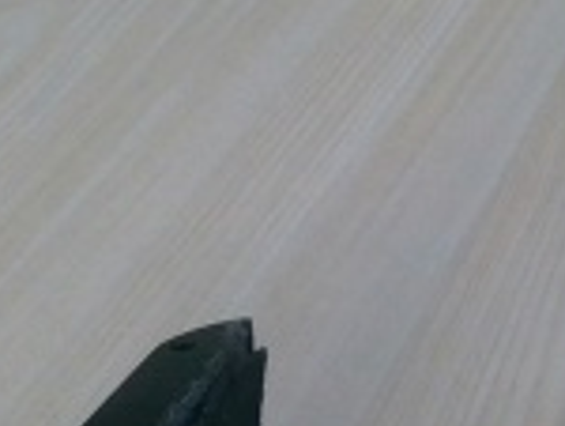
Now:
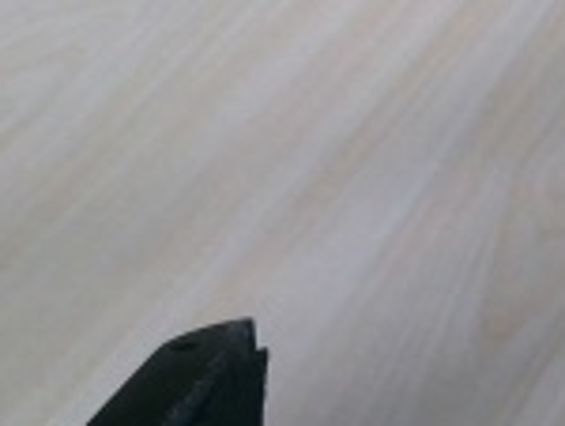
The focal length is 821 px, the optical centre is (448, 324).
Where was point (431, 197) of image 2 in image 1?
[510, 188]
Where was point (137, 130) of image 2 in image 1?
[151, 90]
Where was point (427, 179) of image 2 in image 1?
[504, 164]
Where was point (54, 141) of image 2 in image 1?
[51, 102]
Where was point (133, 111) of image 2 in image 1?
[145, 66]
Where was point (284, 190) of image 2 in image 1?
[335, 174]
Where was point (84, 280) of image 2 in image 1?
[101, 287]
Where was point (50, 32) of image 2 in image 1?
out of view
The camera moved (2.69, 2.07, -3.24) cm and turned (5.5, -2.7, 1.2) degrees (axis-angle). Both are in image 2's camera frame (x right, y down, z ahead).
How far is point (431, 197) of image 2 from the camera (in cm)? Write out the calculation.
In image 1: (510, 188)
Lens distortion: small
Corrected for the turn = (510, 188) rotated by (-5.5, 2.7, -1.2) degrees = (546, 266)
Shift in x = 546 − 431 = 115 px
Pixels from centre = 546 − 448 = 98 px
Depth = (focal length × move right − pixels from centre × move ahead) ÷ shift = (821 × 2.69 − 98 × (-3.24)) ÷ 115 = (2208.49 − (-317.52)) ÷ 115 = 2526.01 ÷ 115 = 22.0 cm
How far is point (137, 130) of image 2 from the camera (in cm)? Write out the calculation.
In image 1: (151, 90)
Lens distortion: small
Corrected for the turn = (151, 90) rotated by (-5.5, 2.7, -1.2) degrees = (196, 182)
Shift in x = 196 − 137 = 59 px
Pixels from centre = 196 − 448 = -252 px
Depth = (focal length × move right − pixels from centre × move ahead) ÷ shift = (821 × 2.69 − (-252) × (-3.24)) ÷ 59 = (2208.49 − 816.48) ÷ 59 = 1392.01 ÷ 59 = 23.6 cm
